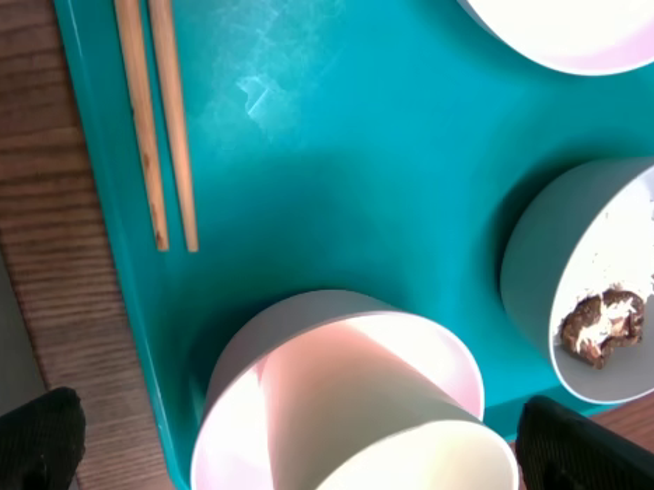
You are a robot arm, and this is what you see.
To be level with the teal tray at 383,132, the gripper must still advance 11.9 centimeters.
To line the gripper up with the teal tray at 383,132 in its own frame, it must move 3.4 centimeters up.
The lateral move that lines the hand up with the teal tray at 383,132 is 3.4 centimeters to the right.
